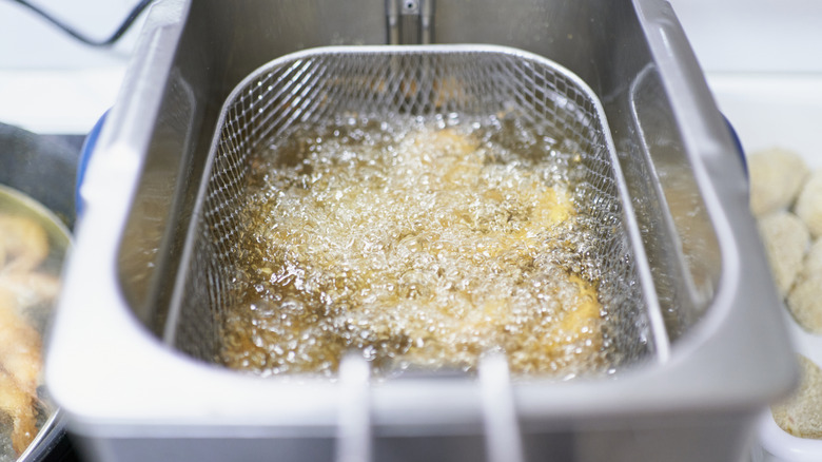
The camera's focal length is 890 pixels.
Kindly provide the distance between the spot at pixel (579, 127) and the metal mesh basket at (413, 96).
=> Best guess: 7.5 cm.
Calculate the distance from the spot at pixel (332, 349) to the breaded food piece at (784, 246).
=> Close to 26.8 cm.
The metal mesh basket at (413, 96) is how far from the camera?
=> Depth: 40.3 cm.
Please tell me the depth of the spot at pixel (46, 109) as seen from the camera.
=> Somewhere near 47.4 cm.
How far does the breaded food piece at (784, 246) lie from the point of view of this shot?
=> It's 46.2 cm away.
